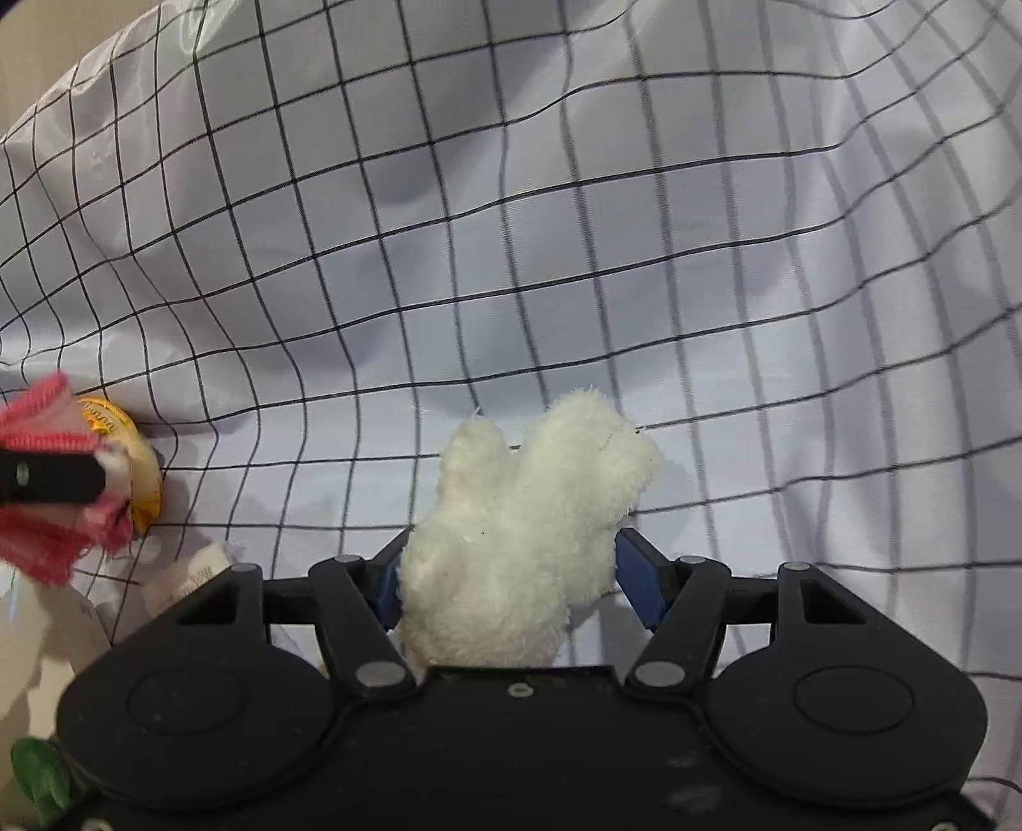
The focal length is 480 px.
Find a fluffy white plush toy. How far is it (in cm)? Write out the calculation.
Pixel: (537, 486)
Opposite edges: (433, 502), (613, 574)
Size in pixels = sqrt((613 - 433)**2 + (574 - 502)**2) = 194 px
Physical size ~ 5.1 cm
Distance = focal length * physical size / size in pixels = 480 * 5.1 / 194 = 12.6 cm
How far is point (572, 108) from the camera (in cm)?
15.5
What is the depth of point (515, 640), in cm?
10.2
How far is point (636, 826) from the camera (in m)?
0.033
